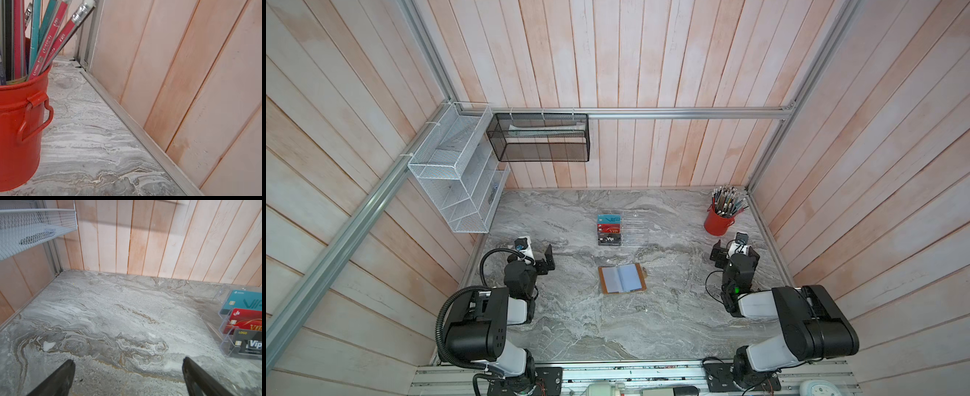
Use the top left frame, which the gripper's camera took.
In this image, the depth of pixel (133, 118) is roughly 45.8 centimetres.
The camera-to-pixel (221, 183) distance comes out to 34.2 centimetres.
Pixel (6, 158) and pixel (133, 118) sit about 29.4 centimetres from each other.
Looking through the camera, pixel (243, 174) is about 32.2 centimetres away.
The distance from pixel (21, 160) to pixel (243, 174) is 25.4 centimetres.
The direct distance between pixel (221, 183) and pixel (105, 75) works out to 27.2 centimetres.
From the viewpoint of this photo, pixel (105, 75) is 50.6 centimetres away.
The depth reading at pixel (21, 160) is 20.0 centimetres.
